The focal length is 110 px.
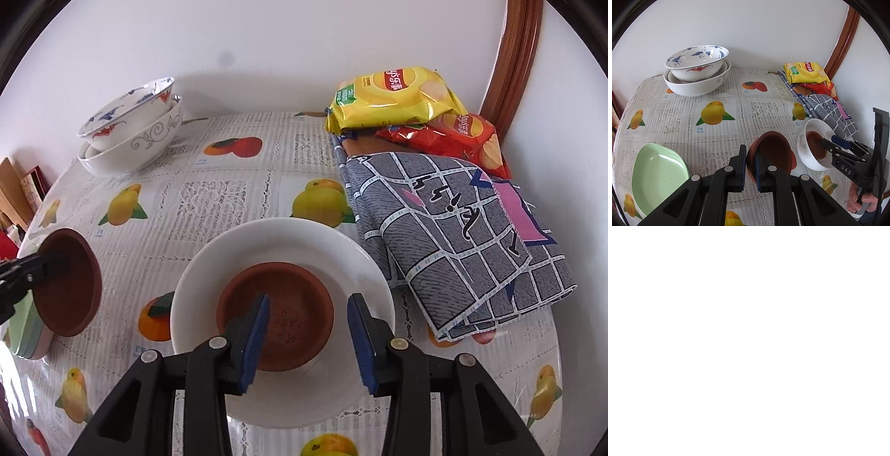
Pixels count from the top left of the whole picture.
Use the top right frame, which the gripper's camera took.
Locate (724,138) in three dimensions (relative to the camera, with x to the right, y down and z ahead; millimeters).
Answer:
(-51, 35, 213)

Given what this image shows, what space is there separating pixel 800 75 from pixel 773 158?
1.125ft

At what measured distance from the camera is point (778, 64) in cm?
42.3

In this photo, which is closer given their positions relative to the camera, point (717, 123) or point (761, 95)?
point (717, 123)

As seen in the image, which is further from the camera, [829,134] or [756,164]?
[829,134]

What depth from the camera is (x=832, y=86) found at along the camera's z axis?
35.9 cm

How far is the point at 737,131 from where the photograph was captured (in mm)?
228

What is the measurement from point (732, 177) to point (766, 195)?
0.455ft

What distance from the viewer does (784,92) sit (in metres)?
0.352

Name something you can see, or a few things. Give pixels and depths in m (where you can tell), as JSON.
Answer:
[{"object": "fruit-printed lace tablecloth", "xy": [716, 139]}, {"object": "small terracotta-brown clay bowl", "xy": [773, 153], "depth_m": 0.126}, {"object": "blue-and-white crane-painted porcelain bowl", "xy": [697, 59], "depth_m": 0.286}]

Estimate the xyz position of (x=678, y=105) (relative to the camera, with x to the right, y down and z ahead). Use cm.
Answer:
(-18.4, -3.9, 23.1)

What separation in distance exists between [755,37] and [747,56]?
0.284 ft

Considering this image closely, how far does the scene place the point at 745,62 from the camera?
0.385 metres

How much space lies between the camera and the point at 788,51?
377mm

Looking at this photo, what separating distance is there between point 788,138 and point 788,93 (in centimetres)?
18.3

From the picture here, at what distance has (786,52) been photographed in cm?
38.0

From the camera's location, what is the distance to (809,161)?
0.556 ft
